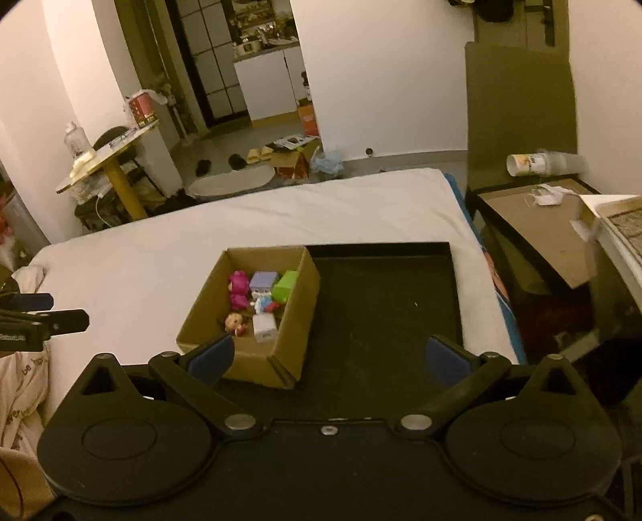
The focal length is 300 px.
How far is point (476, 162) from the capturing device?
0.668 metres

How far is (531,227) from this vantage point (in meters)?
0.501

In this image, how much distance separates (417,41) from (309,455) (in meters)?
1.515

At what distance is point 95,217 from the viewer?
3.968 feet

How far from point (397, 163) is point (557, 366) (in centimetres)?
157.1

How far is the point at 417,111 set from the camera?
4.351 ft

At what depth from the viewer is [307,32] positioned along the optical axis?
1046 mm

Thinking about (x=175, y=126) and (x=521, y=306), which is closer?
(x=521, y=306)

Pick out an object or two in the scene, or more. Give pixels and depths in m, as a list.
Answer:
- cardboard box (249,317): 0.443 m
- black tray (385,305): 0.438 m

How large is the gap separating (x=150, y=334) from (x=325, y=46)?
133.2 centimetres

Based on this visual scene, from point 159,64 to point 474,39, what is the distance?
278.0 centimetres

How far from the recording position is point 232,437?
50 millimetres

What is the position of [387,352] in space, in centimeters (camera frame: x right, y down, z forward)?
(7.5, 11.7, 38.2)

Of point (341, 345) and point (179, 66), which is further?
point (179, 66)

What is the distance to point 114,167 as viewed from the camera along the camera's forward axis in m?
0.903

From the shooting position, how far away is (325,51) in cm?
111.9

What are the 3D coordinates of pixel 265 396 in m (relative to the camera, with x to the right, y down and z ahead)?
(-0.087, 0.175, 0.361)
